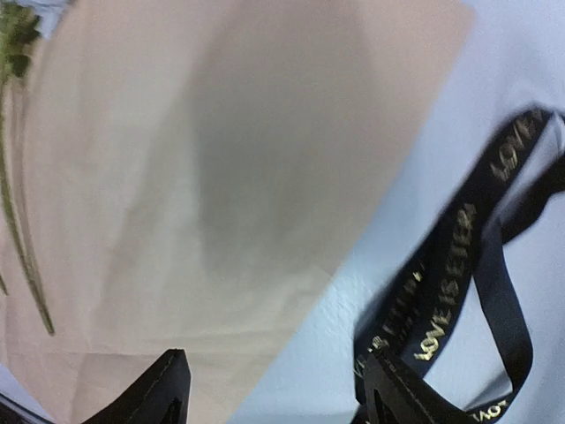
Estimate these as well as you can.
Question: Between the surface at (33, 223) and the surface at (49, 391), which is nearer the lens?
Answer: surface at (33, 223)

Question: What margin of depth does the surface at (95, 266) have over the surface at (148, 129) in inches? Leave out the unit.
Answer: 1.1

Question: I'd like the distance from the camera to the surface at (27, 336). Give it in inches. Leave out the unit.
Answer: 9.8

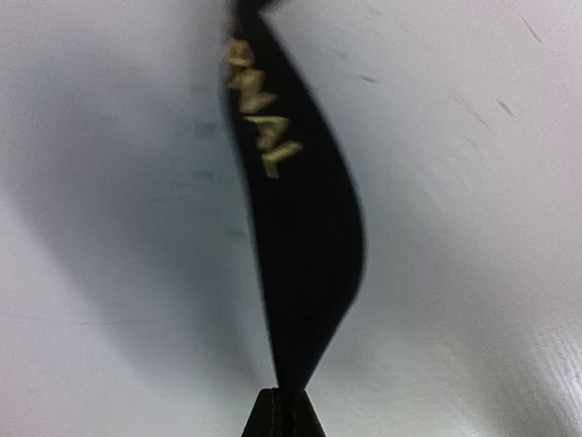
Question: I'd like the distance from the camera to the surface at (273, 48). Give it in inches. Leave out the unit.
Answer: 3.6

